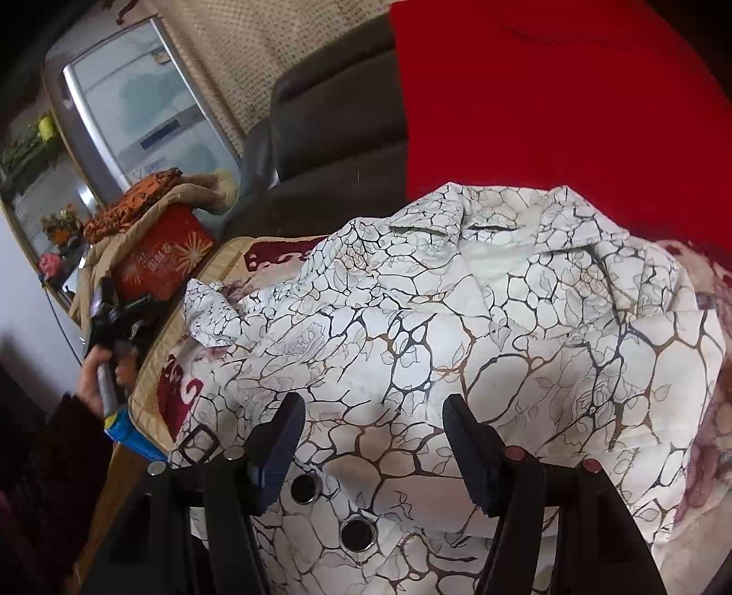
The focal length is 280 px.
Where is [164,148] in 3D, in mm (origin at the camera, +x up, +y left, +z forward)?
(689, 818, 727)

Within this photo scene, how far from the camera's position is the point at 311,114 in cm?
56.3

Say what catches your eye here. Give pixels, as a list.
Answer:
- white crackle-print coat (481, 330)

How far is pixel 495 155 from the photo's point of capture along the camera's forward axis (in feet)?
1.131

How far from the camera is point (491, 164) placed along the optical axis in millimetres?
353

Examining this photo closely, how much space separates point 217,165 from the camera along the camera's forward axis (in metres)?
0.924

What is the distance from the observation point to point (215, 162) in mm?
915

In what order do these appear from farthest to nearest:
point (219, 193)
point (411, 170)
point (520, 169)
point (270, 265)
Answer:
point (219, 193), point (270, 265), point (411, 170), point (520, 169)

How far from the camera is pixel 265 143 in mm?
781

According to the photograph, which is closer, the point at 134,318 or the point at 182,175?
the point at 134,318

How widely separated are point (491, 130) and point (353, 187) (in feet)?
0.933

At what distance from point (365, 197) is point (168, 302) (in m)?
0.561

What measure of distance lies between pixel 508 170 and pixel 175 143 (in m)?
1.183

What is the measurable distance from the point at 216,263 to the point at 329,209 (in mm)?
347

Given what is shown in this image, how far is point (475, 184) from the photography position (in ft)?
1.232

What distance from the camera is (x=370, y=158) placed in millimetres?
479

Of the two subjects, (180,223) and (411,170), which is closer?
(411,170)

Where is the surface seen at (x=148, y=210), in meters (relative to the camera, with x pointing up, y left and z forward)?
(0.268, 0.532, 0.478)
